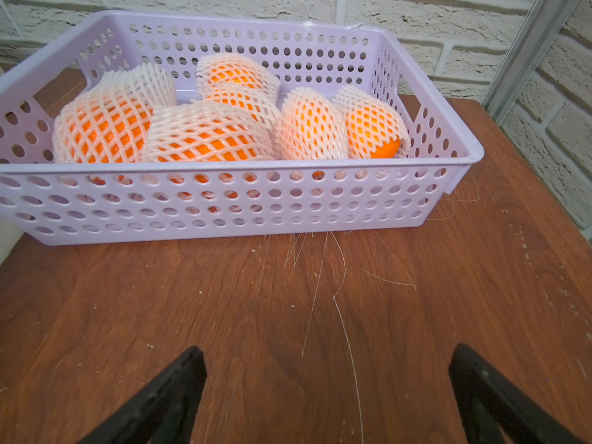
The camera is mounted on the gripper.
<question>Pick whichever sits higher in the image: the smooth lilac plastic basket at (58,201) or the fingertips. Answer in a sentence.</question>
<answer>The smooth lilac plastic basket at (58,201) is higher in the image.</answer>
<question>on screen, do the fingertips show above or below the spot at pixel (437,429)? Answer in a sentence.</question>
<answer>In the photo, the fingertips are above the spot at pixel (437,429).</answer>
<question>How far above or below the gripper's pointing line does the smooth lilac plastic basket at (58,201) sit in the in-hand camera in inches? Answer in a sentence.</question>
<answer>Offset is 1.1 inches up.</answer>
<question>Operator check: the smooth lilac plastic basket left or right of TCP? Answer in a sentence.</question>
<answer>Pretty sure it's left.</answer>
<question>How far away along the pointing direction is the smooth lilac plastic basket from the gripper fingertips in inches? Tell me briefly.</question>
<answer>Looks like 3.1 inches.</answer>
